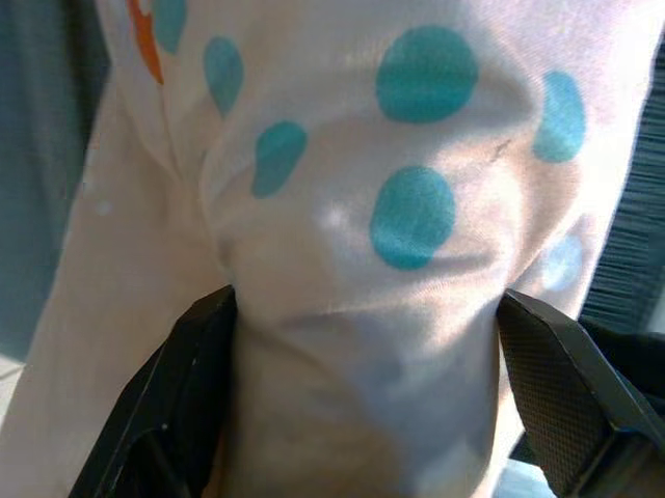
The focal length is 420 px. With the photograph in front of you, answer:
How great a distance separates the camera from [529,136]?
0.077 m

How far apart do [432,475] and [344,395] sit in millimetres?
26

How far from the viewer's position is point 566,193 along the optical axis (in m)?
0.086

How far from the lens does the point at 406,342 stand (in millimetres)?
75

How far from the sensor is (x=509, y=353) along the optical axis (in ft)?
0.311

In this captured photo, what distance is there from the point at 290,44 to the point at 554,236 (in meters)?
0.068

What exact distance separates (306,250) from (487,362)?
0.152ft

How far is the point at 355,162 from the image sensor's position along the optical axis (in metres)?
0.071

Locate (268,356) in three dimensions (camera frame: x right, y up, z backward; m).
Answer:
(-0.012, -0.021, -0.081)

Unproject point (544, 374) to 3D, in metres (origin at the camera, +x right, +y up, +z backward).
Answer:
(0.041, -0.025, -0.081)

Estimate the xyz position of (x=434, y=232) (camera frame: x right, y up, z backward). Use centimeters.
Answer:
(1.8, 0.2, -7.3)

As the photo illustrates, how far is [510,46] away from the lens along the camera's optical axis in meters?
0.069

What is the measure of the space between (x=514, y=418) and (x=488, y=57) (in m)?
0.082

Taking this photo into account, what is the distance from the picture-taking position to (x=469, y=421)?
0.085m

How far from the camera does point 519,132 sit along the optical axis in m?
0.076

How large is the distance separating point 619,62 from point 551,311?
52mm

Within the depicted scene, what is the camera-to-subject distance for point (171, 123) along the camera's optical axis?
0.327 ft
